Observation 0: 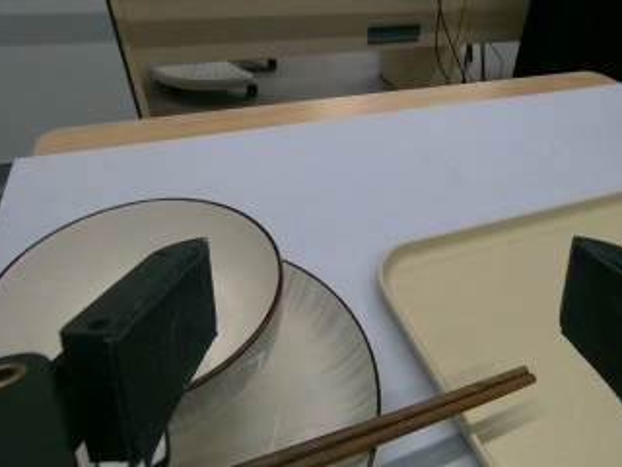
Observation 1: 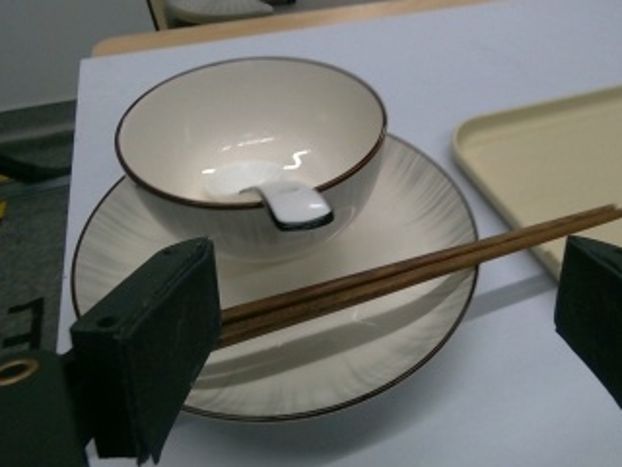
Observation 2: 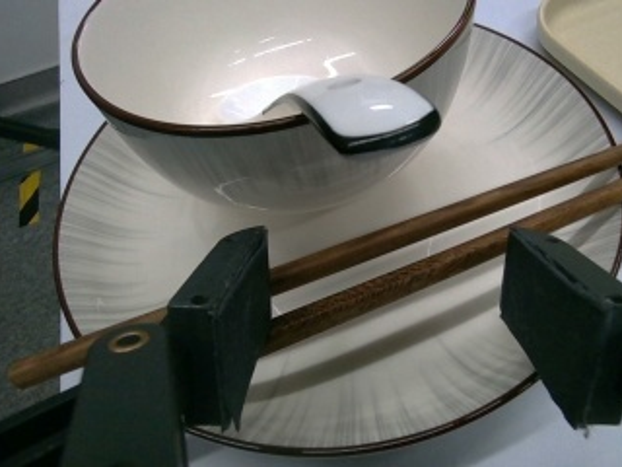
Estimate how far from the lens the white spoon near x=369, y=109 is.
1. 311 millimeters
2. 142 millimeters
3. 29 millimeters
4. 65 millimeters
4
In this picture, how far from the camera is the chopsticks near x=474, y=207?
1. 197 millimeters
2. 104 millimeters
2
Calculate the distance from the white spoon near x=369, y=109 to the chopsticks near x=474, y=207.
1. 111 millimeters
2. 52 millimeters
2
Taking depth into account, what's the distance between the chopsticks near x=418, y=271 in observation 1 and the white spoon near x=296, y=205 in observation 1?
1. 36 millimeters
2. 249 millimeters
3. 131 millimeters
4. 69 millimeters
4
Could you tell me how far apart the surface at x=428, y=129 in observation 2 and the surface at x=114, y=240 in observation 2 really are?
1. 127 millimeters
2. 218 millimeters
1
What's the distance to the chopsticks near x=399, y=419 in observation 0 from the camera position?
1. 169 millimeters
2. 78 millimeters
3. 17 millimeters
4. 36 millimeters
1
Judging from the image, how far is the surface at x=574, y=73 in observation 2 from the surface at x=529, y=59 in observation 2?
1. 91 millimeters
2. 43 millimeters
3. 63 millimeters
2
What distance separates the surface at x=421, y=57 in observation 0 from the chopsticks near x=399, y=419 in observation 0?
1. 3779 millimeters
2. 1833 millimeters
2
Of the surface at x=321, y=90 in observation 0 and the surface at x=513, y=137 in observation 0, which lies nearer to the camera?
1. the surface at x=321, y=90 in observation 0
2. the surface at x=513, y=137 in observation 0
2
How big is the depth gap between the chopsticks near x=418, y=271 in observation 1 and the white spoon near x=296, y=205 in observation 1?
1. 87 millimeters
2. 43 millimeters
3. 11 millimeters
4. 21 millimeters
2
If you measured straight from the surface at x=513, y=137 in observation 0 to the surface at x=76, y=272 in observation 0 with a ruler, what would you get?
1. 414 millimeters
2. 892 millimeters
1
